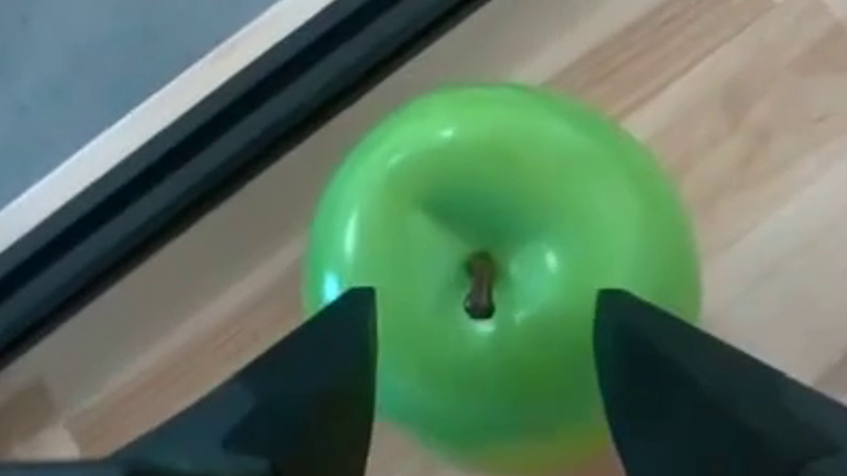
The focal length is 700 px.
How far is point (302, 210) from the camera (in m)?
0.197
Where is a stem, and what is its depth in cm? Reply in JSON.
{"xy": [477, 304], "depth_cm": 11.9}
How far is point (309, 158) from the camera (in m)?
0.200
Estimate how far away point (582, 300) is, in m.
0.120
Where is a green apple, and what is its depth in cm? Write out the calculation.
Location: (501, 203)
Edge pixels: (391, 421), (605, 119)
Span in the image = √((605 − 391)² + (421 − 119)²) = 370 px
Physical span ≈ 6.9 cm
Distance from the camera = focal length × physical span / span in the image = 700 × 6.9 / 370 = 13.1 cm
